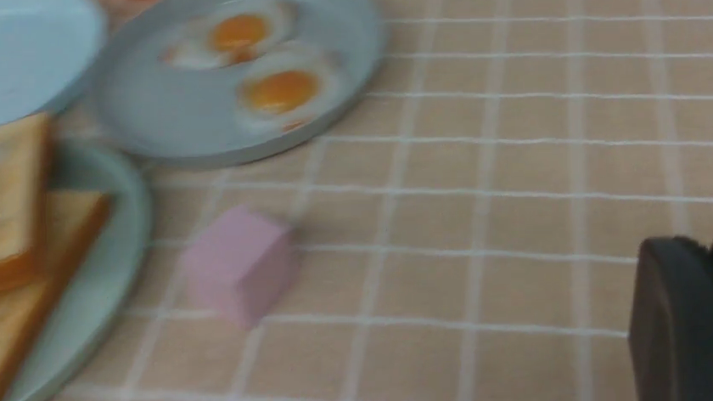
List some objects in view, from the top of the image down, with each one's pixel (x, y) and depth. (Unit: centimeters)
- fried egg: [294, 83]; 46.6 cm
- pink block: [238, 267]; 33.2 cm
- green plate: [83, 318]; 35.7 cm

